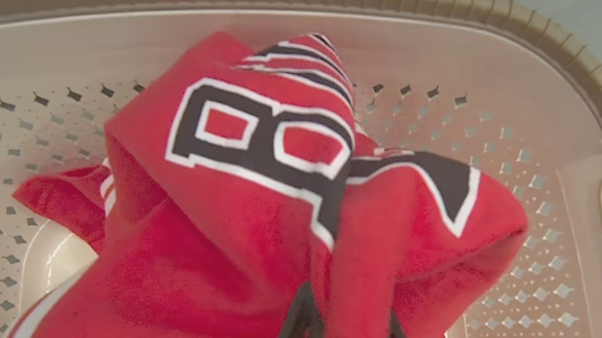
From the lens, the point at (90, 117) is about 0.223 m away.
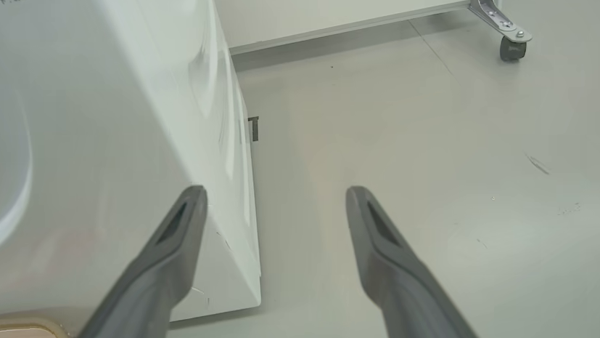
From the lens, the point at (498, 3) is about 0.858 m away.
